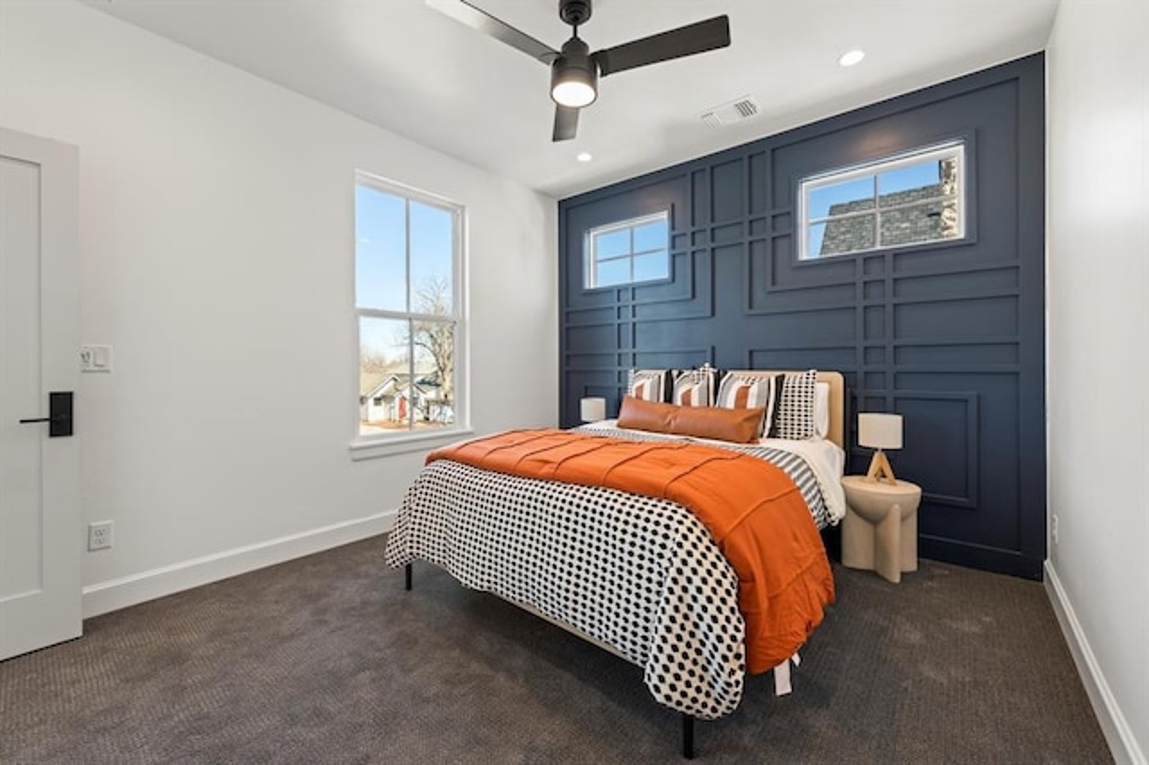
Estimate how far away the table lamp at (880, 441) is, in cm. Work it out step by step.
Edge pixels: (880, 413), (880, 482)
Physical span ≈ 38.7 cm
Span in pixels = 482 - 413 = 69 px
Focal length ≈ 500 px
Distance = focal length · physical span / span in pixels = 500 · 38.7 / 69 = 280.4 cm
